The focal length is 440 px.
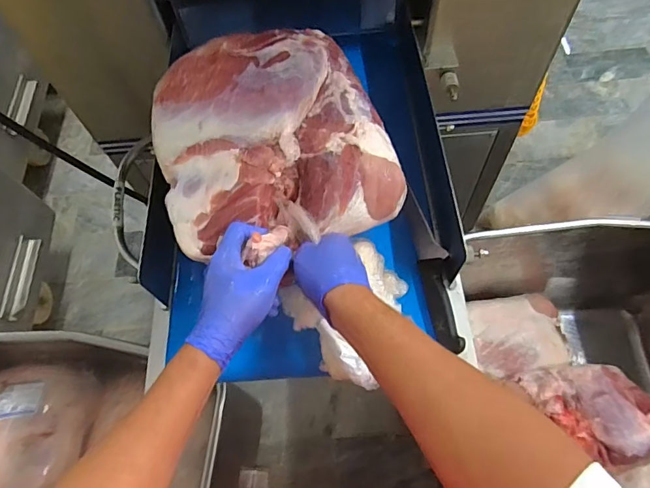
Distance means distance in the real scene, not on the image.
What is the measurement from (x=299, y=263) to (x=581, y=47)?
2414mm

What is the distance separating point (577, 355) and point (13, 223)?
5.607ft

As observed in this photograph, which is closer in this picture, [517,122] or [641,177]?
[517,122]

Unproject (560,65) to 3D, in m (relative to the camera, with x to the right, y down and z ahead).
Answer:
(1.096, -0.831, 2.073)

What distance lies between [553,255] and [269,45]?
2.713ft

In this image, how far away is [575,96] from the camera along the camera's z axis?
206.3cm

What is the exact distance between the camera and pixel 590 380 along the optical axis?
1.004 m

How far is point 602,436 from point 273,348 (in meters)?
0.767

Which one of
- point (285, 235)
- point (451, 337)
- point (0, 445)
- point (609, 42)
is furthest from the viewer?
point (609, 42)

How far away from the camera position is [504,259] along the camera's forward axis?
1060mm

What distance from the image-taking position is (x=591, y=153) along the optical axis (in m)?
1.273

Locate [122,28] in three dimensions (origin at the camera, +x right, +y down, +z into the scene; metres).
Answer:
(-0.428, -0.456, 0.941)

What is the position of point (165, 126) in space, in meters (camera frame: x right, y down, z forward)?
(-0.208, -0.153, 0.579)

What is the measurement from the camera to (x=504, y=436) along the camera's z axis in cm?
31.0

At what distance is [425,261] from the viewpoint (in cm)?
63.2

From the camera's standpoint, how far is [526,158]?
1.894 metres

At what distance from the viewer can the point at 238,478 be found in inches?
42.38

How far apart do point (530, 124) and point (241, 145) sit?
3.235ft

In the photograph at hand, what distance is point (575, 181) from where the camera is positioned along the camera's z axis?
1.362 meters

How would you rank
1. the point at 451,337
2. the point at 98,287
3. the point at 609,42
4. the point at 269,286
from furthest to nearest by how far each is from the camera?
the point at 609,42 → the point at 98,287 → the point at 451,337 → the point at 269,286

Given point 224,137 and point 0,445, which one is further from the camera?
point 0,445

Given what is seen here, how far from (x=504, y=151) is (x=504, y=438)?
36.47 inches
